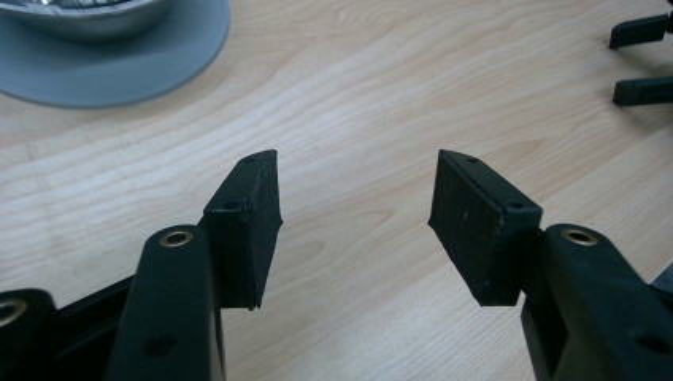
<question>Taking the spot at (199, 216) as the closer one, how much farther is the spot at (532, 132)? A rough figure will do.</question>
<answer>The spot at (532, 132) sits deeper in the scene than the spot at (199, 216), by 87 millimeters.</answer>
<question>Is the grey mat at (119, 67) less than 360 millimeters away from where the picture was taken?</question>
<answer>yes</answer>
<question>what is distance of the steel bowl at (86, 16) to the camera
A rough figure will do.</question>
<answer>In this image, the depth of the steel bowl at (86, 16) is roughly 156 millimeters.</answer>
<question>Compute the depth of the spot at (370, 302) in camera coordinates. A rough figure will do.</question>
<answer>Seen from the camera, the spot at (370, 302) lies at a depth of 185 millimeters.</answer>
